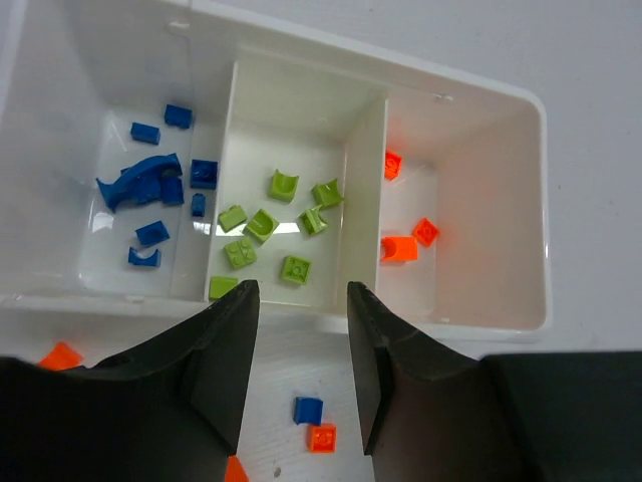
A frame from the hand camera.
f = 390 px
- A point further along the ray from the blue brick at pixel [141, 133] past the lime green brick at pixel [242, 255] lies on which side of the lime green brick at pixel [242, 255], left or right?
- right
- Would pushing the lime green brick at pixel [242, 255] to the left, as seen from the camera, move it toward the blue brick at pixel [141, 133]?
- yes
